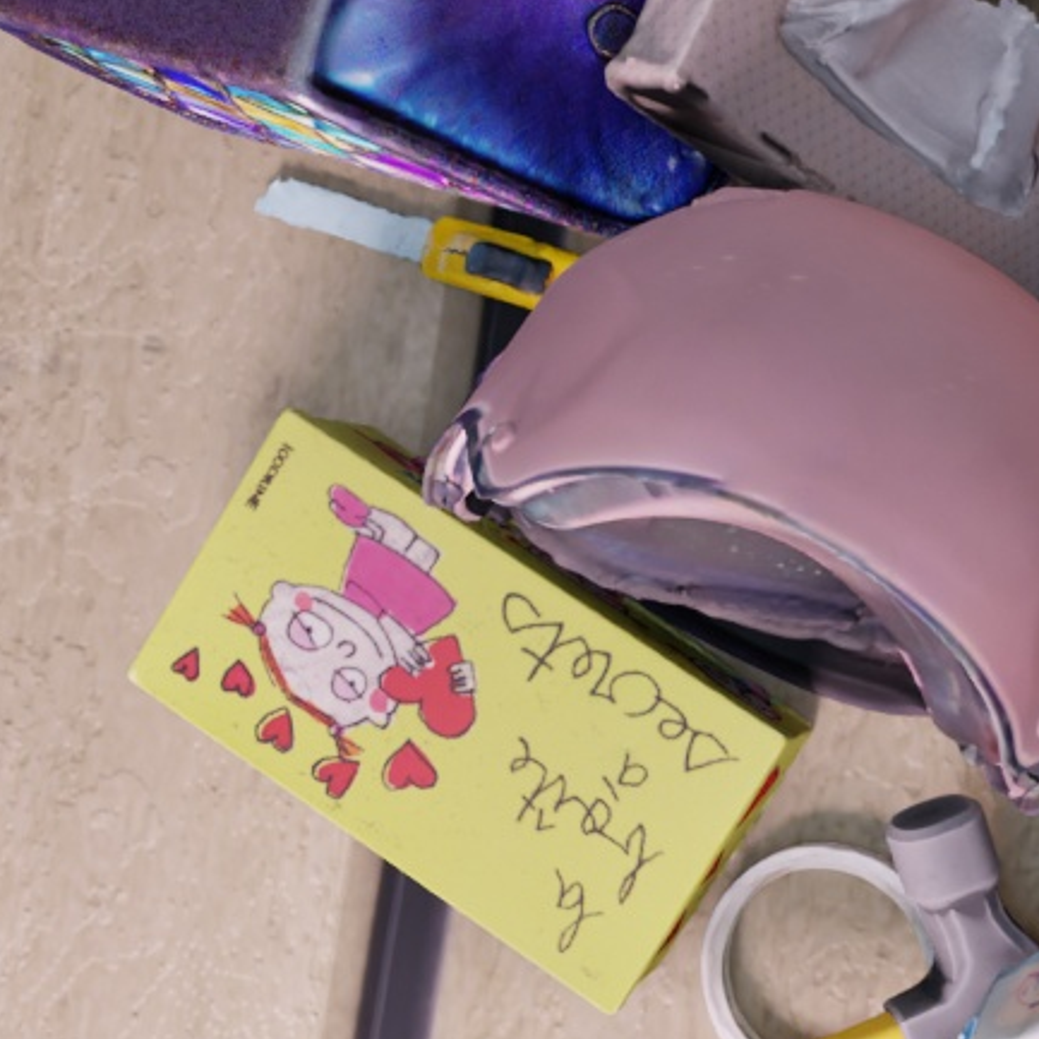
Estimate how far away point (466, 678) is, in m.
0.769
